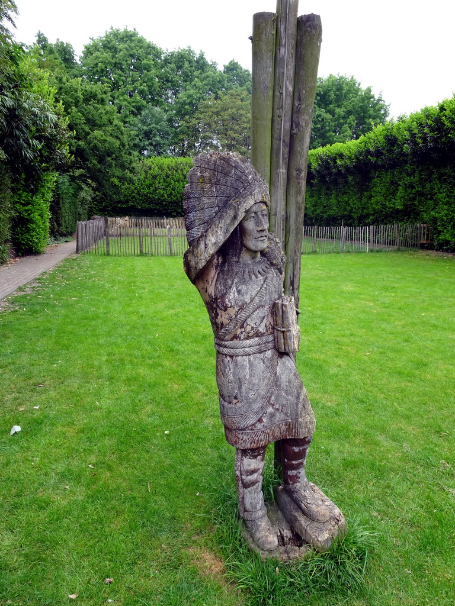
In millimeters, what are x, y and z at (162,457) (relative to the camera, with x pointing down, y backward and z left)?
(1574, -3854, 668)

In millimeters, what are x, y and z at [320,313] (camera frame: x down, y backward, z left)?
(239, -8250, -2025)

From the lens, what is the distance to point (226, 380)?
241 centimetres

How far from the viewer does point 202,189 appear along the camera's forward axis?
219cm

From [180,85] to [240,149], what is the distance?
46.8 feet

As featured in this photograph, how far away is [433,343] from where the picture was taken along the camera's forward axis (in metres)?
6.60

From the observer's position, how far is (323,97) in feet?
114

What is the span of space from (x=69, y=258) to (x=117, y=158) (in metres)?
11.1

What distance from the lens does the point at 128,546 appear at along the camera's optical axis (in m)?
2.83

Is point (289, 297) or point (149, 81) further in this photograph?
point (149, 81)

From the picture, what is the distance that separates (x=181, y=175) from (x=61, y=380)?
24.3m

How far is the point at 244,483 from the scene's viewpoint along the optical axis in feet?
8.39

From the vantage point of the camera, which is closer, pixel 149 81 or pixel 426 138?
pixel 426 138

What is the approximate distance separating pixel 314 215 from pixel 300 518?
23.1 metres

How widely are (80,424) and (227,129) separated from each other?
3088cm

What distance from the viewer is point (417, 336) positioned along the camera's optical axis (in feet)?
22.7

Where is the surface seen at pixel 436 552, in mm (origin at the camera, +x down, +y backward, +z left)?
(1816, -2748, -1519)

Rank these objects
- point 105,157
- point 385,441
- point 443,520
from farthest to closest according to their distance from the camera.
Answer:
point 105,157 → point 385,441 → point 443,520

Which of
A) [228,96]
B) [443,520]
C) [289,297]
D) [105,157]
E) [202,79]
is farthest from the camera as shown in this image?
[202,79]

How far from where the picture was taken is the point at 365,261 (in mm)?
15148

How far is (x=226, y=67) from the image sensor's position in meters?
40.5

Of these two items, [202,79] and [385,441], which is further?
[202,79]

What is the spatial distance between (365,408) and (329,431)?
782 millimetres
